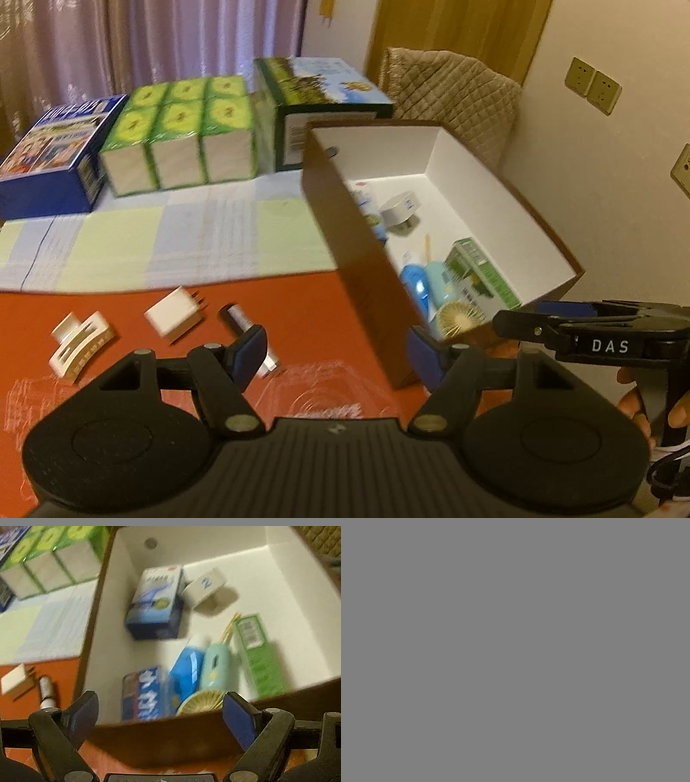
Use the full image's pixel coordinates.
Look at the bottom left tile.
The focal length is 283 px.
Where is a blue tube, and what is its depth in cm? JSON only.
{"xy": [188, 666], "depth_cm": 32.1}
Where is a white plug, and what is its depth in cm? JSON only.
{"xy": [205, 585], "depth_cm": 37.1}
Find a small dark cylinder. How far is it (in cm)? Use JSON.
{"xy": [48, 689], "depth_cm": 37.3}
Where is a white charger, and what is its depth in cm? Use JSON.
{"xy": [15, 680], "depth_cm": 40.3}
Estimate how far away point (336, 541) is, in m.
0.599
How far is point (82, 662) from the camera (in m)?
0.251
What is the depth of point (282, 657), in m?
0.315
